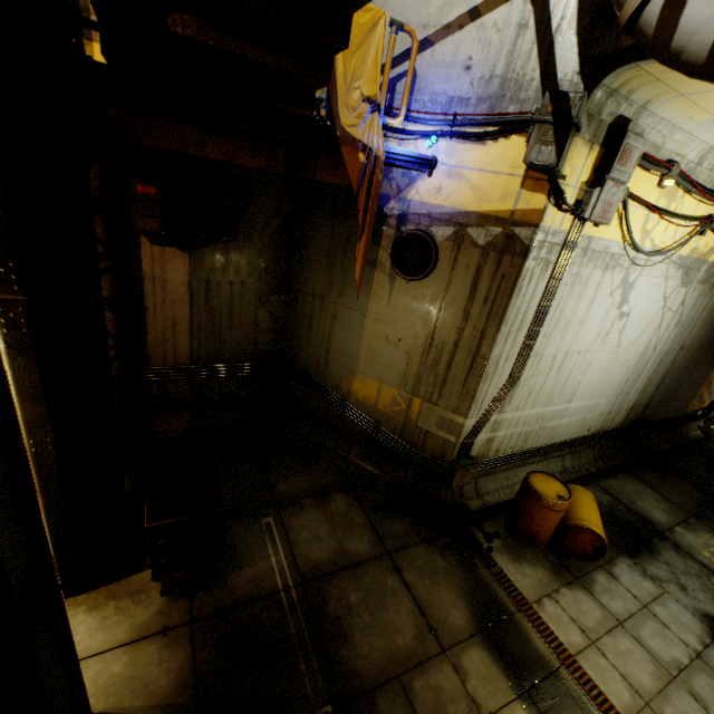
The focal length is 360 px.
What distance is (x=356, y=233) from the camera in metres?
6.36

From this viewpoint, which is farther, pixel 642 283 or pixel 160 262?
pixel 642 283

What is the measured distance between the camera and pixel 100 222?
5219mm

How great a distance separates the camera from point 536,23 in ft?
14.5

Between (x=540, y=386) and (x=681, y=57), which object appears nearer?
(x=681, y=57)

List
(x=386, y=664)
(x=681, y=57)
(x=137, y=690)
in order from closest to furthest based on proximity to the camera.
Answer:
(x=681, y=57)
(x=137, y=690)
(x=386, y=664)

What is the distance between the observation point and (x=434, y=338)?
20.4 ft

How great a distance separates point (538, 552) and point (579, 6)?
811 centimetres

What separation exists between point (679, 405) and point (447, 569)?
9990 mm

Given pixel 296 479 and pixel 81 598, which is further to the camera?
pixel 296 479

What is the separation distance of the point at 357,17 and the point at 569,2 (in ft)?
8.24

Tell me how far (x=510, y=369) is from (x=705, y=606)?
17.4 feet

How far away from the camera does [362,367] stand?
712cm

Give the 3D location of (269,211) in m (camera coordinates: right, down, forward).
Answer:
(-1.63, -2.70, 6.63)

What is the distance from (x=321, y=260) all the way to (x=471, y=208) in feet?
9.34

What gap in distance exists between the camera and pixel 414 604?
5312 mm

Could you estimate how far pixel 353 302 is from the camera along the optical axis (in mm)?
6797

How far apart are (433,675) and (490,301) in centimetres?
516

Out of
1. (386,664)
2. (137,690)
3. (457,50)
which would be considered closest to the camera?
(137,690)

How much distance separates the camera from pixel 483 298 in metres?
5.64

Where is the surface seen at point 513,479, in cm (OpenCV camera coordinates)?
(354, 276, 806)

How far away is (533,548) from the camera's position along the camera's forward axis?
661 centimetres

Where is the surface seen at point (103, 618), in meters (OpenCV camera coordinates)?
(-3.16, 3.26, 4.45)
